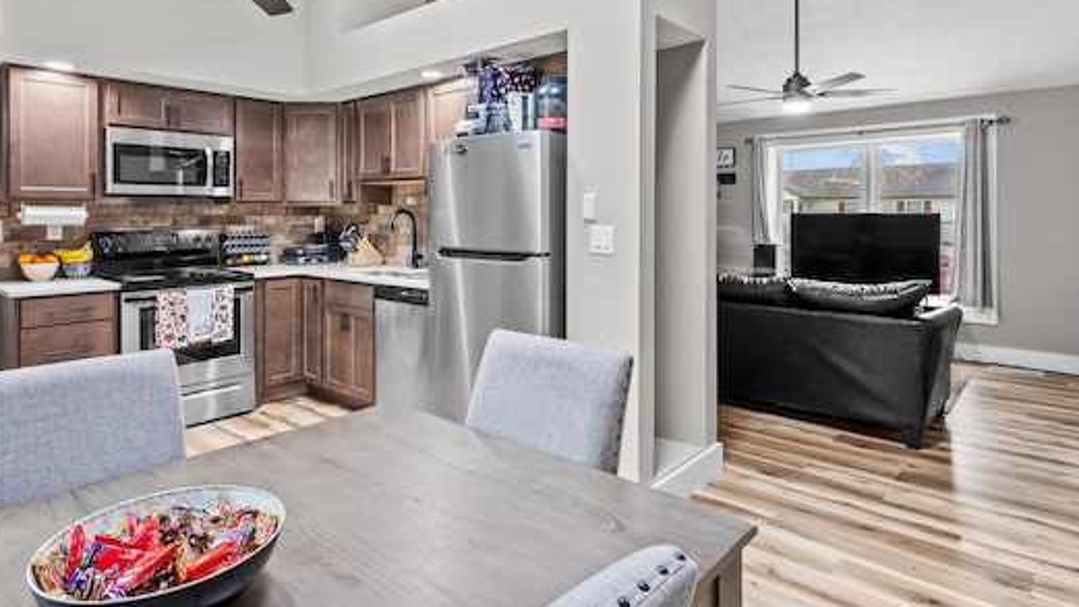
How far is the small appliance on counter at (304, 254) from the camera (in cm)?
491.8
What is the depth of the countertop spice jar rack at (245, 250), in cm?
471.5
